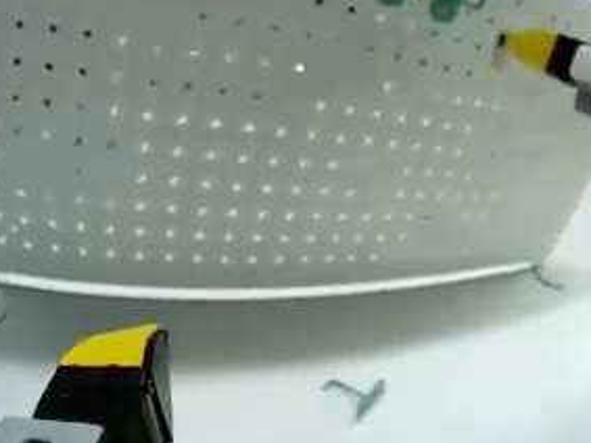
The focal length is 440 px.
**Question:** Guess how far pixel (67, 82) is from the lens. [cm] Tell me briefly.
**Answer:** 27.0 centimetres from the camera.

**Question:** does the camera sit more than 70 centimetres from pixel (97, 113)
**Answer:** no

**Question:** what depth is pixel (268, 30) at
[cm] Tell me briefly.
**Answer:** Close to 28.5 centimetres.

